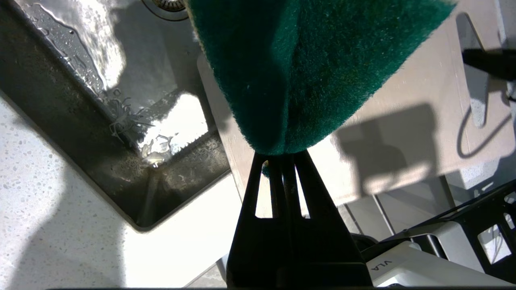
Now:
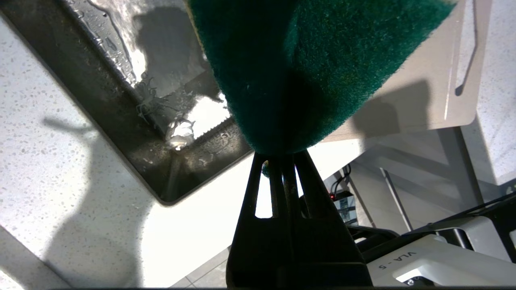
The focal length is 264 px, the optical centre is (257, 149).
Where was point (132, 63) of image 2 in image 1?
[104, 81]
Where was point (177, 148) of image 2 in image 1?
[155, 165]
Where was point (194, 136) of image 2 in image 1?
[172, 152]
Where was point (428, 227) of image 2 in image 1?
[404, 234]
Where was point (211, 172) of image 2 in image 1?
[187, 194]
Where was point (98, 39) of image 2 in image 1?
[66, 57]
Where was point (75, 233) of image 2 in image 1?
[45, 266]
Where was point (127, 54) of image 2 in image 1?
[98, 71]
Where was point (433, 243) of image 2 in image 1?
[408, 250]
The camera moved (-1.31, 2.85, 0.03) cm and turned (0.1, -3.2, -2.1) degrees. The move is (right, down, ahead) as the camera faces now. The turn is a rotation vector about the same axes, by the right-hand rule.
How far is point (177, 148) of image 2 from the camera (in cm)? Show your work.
Match in image 1: (155, 165)
Lens distortion: small
With the camera's turn undone = (155, 165) rotated by (-0.1, 3.2, 2.1) degrees = (171, 162)
Parallax in y = 162 - 148 = 14 px
Pixels from centre = 162 - 149 = 13 px
Depth = (focal length * move down - pixels from centre * move ahead) / parallax = (264 * 2.85 - 13 * 0.03) / 14 = (752.4 - 0.39) / 14 = 752.01 / 14 = 53.7 cm
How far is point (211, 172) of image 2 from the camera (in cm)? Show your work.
Match in image 1: (187, 194)
Lens distortion: small
With the camera's turn undone = (187, 194) rotated by (-0.1, 3.2, 2.1) degrees = (201, 192)
Parallax in y = 192 - 172 = 20 px
Pixels from centre = 192 - 149 = 43 px
Depth = (focal length * move down - pixels from centre * move ahead) / parallax = (264 * 2.85 - 43 * 0.03) / 20 = (752.4 - 1.29) / 20 = 751.11 / 20 = 37.6 cm
